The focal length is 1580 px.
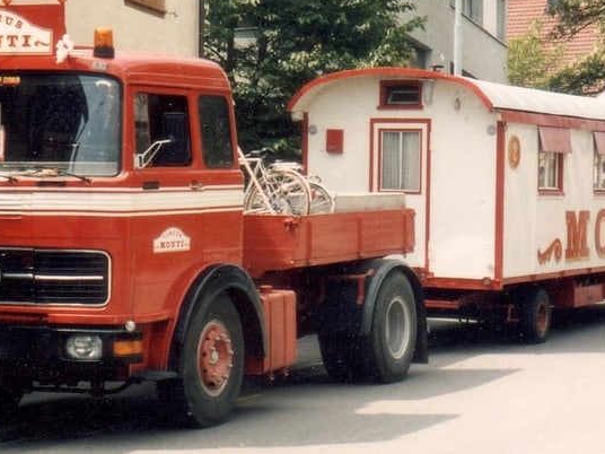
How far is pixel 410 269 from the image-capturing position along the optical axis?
15054mm

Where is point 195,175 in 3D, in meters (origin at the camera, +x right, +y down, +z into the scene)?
(-0.77, -0.37, 11.47)

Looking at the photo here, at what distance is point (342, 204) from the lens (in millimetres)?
14012

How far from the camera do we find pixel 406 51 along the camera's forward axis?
26233 mm

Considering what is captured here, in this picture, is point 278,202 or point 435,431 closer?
point 435,431

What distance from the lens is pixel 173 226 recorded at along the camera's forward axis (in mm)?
11079

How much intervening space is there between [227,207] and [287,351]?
146cm

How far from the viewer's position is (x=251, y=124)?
2505 cm

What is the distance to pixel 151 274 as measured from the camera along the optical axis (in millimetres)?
10799

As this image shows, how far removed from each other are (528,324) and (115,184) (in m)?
8.80

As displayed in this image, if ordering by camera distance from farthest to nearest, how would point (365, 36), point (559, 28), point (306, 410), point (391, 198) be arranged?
point (559, 28)
point (365, 36)
point (391, 198)
point (306, 410)

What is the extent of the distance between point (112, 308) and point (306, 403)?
3.11 meters

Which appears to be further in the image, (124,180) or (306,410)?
(306,410)

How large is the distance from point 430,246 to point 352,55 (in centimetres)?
847

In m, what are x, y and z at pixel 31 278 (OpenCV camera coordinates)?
(-1.82, 0.34, 10.60)

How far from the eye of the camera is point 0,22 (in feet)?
36.0

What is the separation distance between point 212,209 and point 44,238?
1565mm

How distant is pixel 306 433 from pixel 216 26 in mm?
15357

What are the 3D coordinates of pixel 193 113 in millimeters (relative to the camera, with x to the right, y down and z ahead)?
(-794, -827, 11540)

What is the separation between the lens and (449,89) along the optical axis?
56.8ft

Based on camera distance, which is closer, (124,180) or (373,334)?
(124,180)

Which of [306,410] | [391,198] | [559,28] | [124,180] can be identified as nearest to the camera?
[124,180]

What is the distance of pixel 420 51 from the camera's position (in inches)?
1594
